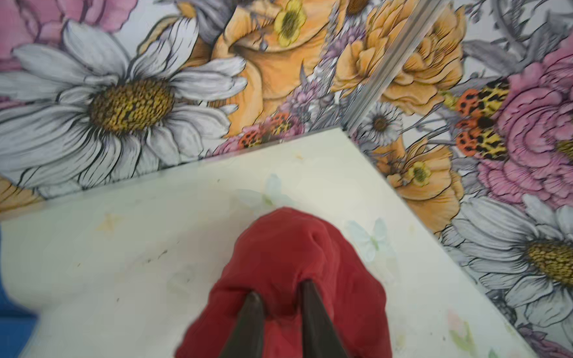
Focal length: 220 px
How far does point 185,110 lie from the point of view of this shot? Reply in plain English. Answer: The distance between the lens and point 185,110 is 347 millimetres.
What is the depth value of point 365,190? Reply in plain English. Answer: The distance between the lens and point 365,190 is 550 millimetres.
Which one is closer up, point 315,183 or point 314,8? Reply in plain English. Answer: Between point 315,183 and point 314,8, the one more in the foreground is point 314,8.
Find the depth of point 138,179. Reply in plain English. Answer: Measured from the camera, point 138,179 is 381 millimetres away.
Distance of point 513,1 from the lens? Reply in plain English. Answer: Point 513,1 sits 386 millimetres from the camera.
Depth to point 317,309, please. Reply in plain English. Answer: The camera is separated from point 317,309 by 77 millimetres.
